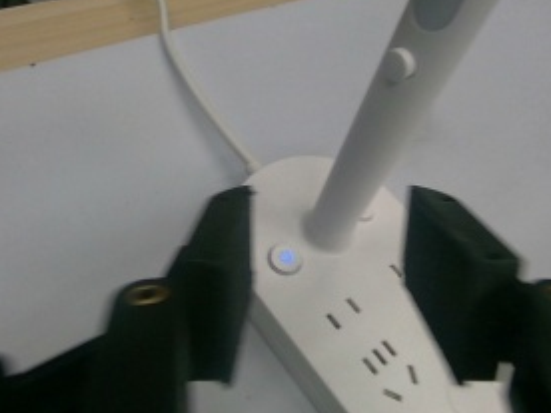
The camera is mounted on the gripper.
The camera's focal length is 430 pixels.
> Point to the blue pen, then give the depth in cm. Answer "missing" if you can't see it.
missing
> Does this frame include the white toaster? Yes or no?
No.
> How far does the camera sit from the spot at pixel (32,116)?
26.6 cm.
